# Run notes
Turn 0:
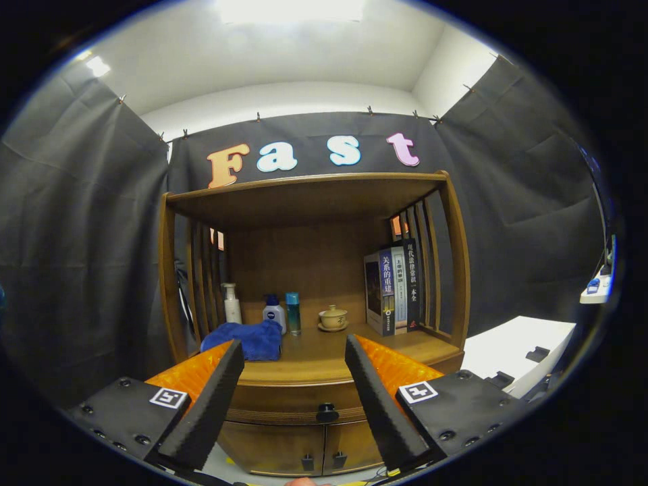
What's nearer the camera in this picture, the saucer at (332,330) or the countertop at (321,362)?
The countertop.
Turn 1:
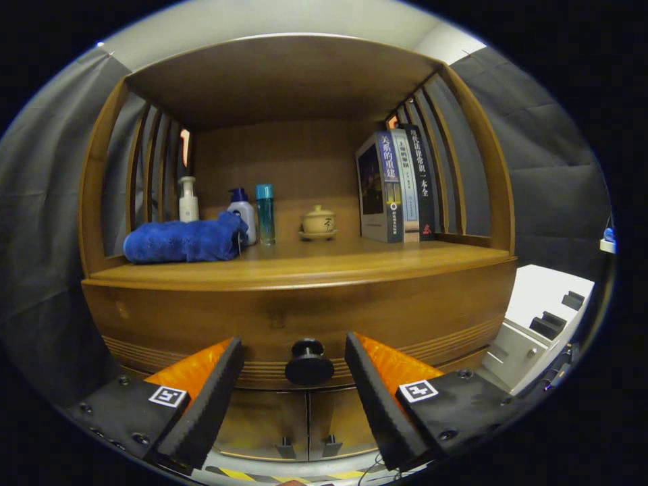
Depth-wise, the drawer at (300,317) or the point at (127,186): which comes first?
The drawer at (300,317).
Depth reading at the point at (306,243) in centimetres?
48.0 centimetres.
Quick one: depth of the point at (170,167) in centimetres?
39.3 centimetres.
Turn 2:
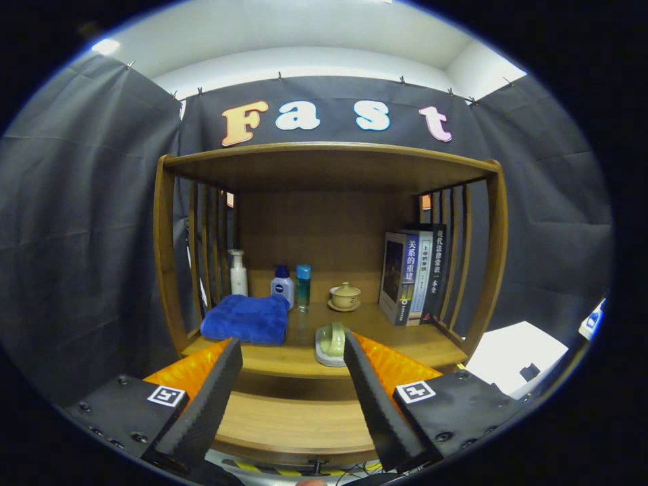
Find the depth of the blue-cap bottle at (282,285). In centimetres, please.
59.5 centimetres.
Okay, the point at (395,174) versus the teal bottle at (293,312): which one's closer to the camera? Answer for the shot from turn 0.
The point at (395,174).
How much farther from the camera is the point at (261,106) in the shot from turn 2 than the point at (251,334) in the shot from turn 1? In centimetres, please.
81.1 centimetres.
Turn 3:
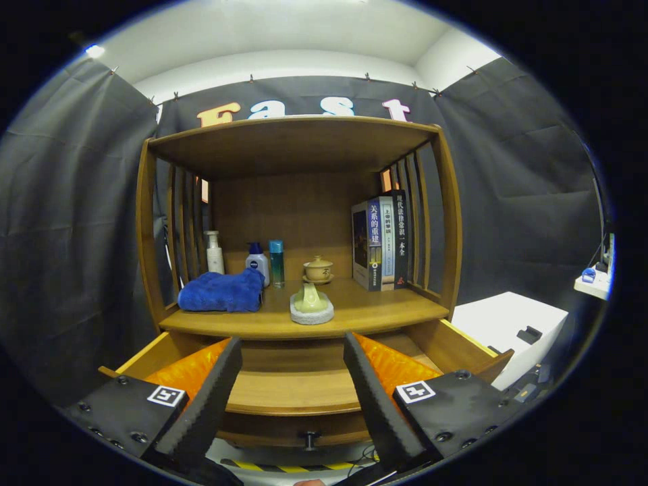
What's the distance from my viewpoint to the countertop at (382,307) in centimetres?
42.3 centimetres.
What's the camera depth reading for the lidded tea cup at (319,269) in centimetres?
62.3 centimetres.
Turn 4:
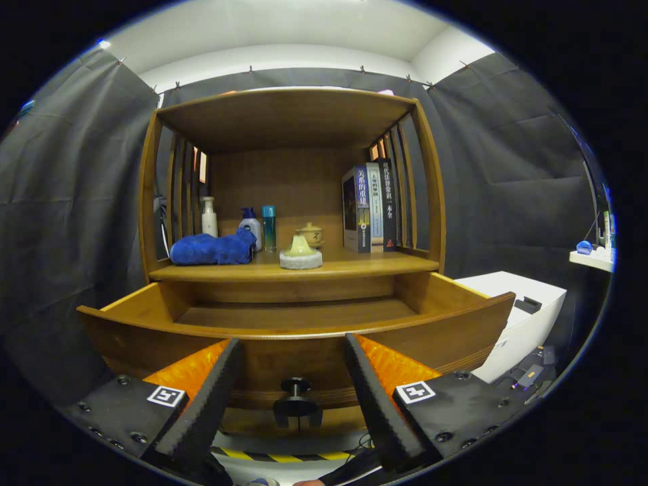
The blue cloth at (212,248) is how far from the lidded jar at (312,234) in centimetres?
30.8 centimetres.
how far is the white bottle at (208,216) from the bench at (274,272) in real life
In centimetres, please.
37.4 centimetres.
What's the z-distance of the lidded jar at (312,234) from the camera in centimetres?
64.4 centimetres.
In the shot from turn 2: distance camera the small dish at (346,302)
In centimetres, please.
58.4 centimetres.
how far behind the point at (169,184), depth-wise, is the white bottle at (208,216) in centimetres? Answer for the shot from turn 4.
19.0 centimetres.
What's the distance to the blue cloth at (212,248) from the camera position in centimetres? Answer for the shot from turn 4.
40.8 centimetres.
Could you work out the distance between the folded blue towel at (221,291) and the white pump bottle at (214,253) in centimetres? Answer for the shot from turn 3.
23.0 centimetres.
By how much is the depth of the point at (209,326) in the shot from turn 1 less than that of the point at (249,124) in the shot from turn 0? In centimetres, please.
107.0 centimetres.
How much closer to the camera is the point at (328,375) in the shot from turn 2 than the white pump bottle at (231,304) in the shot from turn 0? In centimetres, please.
28.3 centimetres.
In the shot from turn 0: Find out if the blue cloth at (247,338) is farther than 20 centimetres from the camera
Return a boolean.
True
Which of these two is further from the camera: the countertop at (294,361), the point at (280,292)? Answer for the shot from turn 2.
The point at (280,292).
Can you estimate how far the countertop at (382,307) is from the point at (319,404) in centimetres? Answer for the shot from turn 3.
25.4 centimetres.
